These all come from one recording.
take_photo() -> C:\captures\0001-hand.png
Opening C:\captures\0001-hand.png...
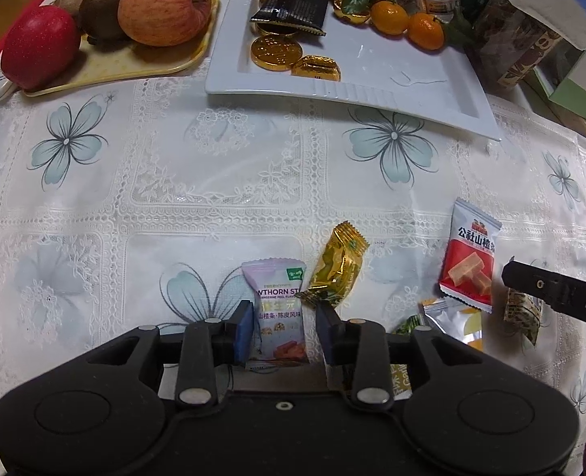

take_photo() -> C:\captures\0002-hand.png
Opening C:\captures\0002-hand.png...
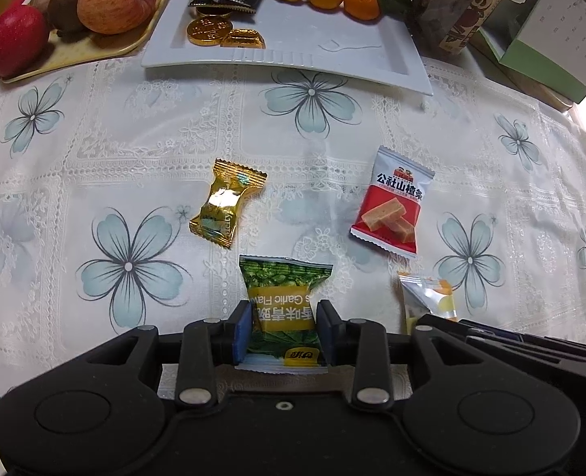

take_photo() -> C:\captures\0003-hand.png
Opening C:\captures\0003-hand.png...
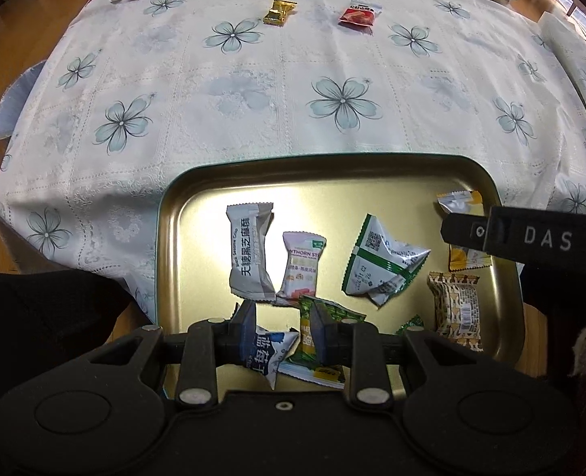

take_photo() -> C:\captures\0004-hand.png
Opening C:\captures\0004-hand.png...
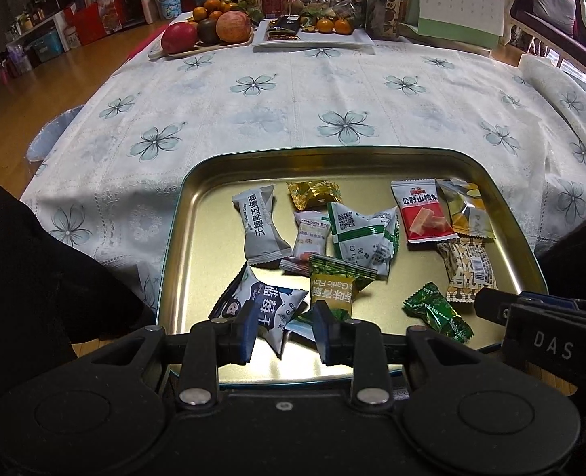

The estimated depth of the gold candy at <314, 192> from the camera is 27.0 cm.
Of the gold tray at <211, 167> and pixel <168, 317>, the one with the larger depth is the gold tray at <211, 167>.
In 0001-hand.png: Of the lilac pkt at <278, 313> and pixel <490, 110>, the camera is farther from pixel <490, 110>.
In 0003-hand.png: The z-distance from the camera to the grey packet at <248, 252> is 22.9 cm.
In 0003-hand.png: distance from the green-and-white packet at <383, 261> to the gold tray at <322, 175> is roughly 9.6 cm
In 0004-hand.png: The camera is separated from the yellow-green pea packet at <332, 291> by 20.4 cm.
